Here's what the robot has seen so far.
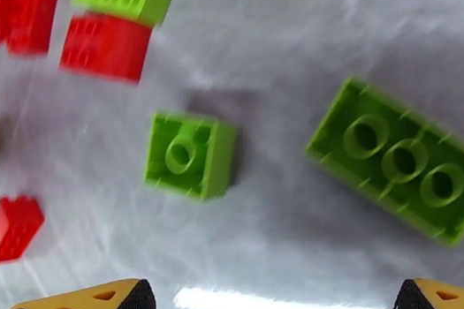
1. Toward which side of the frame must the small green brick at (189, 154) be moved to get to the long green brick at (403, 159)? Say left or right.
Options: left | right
right
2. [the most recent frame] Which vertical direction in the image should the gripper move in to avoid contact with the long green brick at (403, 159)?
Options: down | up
down
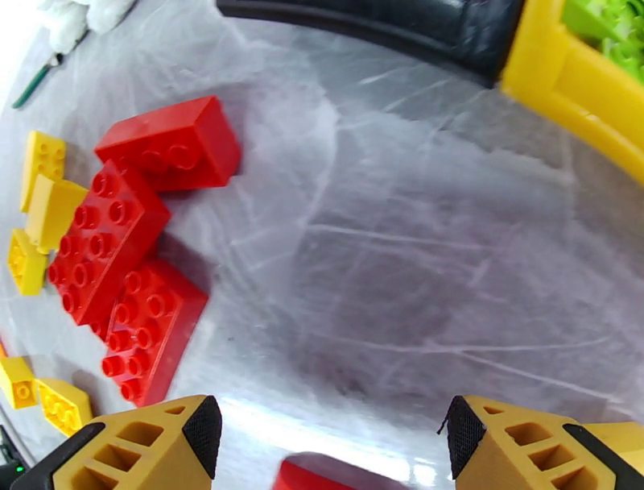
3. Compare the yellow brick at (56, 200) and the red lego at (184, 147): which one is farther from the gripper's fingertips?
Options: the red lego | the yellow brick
the yellow brick
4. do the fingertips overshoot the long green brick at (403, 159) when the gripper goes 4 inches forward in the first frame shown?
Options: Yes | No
Yes
